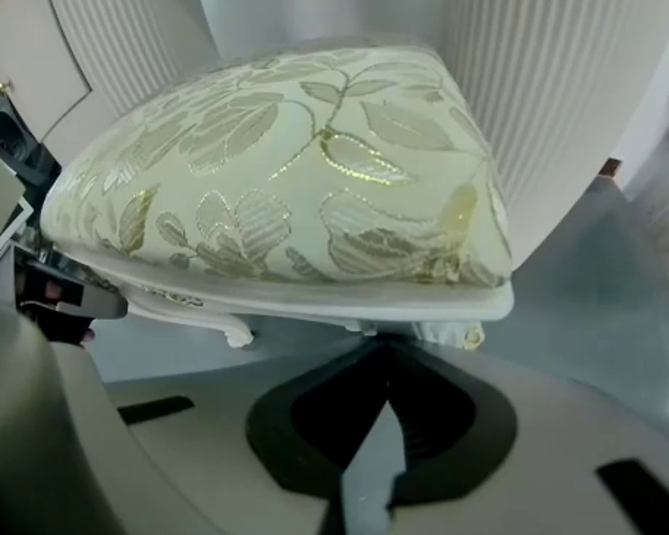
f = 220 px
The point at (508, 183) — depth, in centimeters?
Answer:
around 19.4 centimeters
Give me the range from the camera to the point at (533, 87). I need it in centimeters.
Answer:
around 10.3 centimeters
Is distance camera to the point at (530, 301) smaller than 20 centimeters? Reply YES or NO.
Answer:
NO
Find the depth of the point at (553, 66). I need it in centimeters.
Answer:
around 7.7 centimeters
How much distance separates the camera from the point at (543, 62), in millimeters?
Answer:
around 80 millimeters
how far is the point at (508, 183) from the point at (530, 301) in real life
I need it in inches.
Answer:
around 12.5 inches
